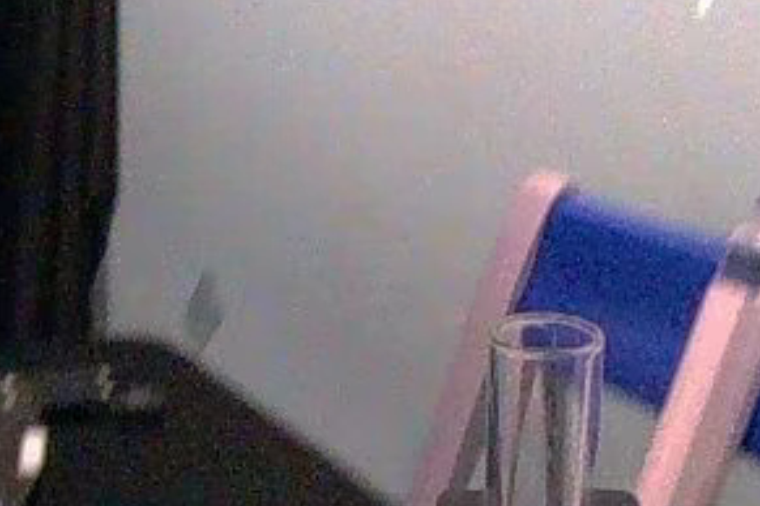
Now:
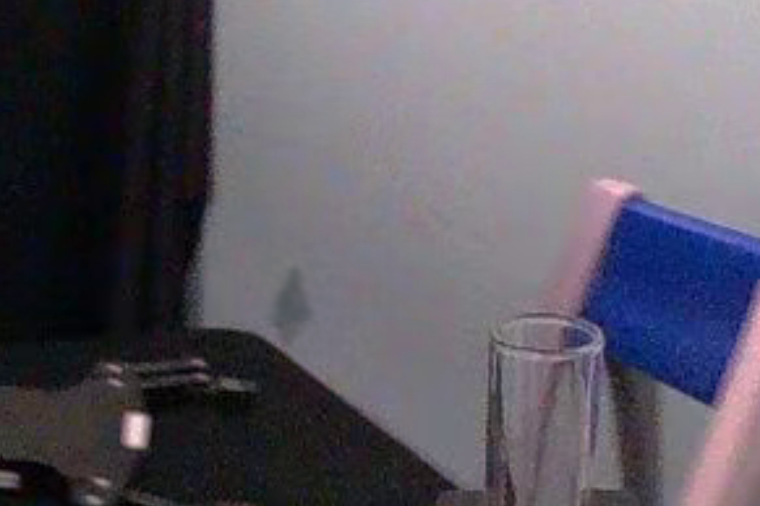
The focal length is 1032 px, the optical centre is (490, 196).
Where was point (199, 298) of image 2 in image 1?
[104, 307]
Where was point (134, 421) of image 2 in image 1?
[29, 442]
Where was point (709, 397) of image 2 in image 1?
[650, 400]
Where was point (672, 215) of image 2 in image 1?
[609, 209]
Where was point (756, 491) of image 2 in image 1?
[703, 497]
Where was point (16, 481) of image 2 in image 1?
out of view
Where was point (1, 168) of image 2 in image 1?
out of view
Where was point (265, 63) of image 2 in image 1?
[172, 61]
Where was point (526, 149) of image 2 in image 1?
[449, 148]
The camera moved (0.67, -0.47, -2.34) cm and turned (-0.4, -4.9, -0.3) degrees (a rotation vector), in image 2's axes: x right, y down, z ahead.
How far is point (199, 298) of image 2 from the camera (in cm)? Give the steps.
In image 1: (104, 307)
Lens distortion: small
Without the rotation = (104, 307) rotated by (0.4, 4.9, 0.3) degrees = (201, 295)
Disparity in y = 295 - 298 = -3 px, too small to triangulate
Depth ≈ 113.6 cm
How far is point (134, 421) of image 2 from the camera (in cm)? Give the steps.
In image 1: (29, 442)
Lens distortion: small
Without the rotation = (29, 442) rotated by (0.4, 4.9, 0.3) degrees = (131, 424)
Disparity in x = 131 - 134 = -3 px, too small to triangulate
Depth ≈ 47.4 cm
